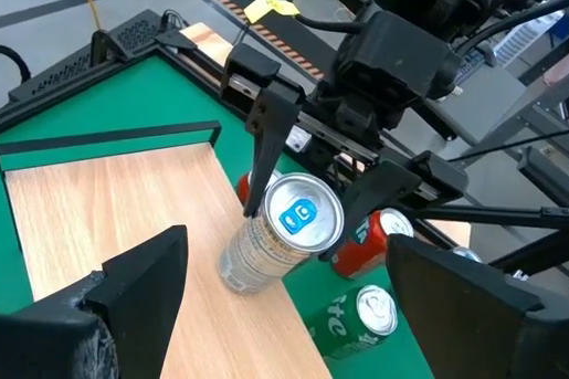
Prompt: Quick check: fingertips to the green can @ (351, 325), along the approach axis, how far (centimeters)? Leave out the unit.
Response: 21.7

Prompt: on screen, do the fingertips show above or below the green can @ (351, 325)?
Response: above

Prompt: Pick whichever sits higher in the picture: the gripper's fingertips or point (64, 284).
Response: the gripper's fingertips

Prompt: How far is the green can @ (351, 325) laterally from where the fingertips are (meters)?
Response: 0.097 right

